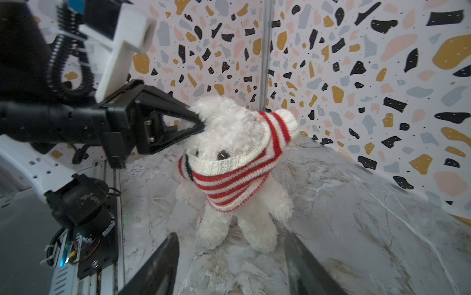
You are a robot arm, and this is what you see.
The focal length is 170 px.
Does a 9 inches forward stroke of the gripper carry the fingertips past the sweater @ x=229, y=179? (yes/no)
Yes.
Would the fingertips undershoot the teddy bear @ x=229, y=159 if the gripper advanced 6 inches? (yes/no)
No.
